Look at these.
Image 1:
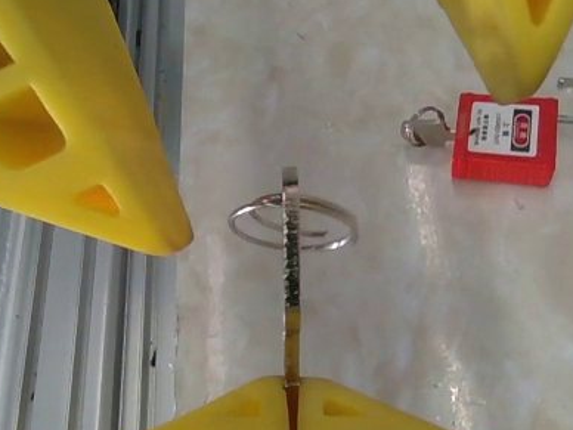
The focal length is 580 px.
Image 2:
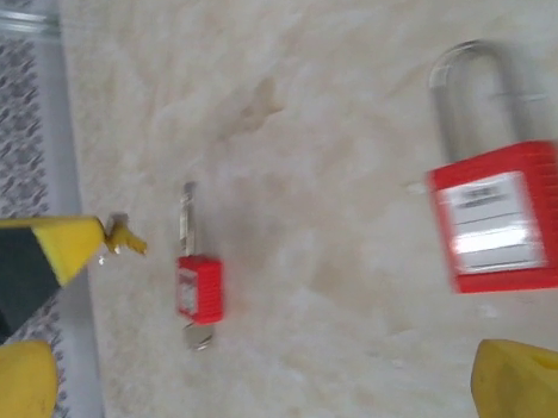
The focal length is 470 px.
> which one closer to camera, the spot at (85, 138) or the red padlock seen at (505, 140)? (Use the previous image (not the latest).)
The spot at (85, 138).
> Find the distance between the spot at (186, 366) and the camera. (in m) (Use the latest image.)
0.417 meters.
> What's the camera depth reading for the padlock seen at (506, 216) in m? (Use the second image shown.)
0.151 meters.
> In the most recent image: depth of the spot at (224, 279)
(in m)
0.348 meters.
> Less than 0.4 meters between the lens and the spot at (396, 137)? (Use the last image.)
Yep.
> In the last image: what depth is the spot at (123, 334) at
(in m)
0.569 meters.
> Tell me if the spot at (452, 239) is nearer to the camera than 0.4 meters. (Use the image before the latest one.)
Yep.
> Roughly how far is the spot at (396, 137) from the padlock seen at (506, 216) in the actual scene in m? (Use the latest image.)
0.070 meters.
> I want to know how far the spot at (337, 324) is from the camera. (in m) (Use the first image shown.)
0.275 meters.
